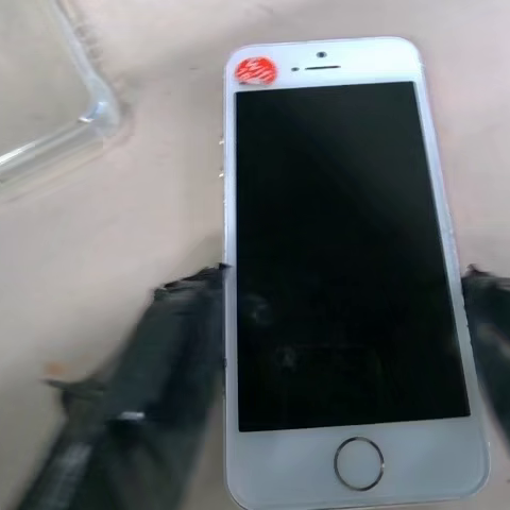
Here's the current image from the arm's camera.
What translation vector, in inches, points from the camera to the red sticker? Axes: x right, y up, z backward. (-0.5, 2.1, -4.8)
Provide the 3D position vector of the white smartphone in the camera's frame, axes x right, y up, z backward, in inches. (0.4, -1.3, -3.6)
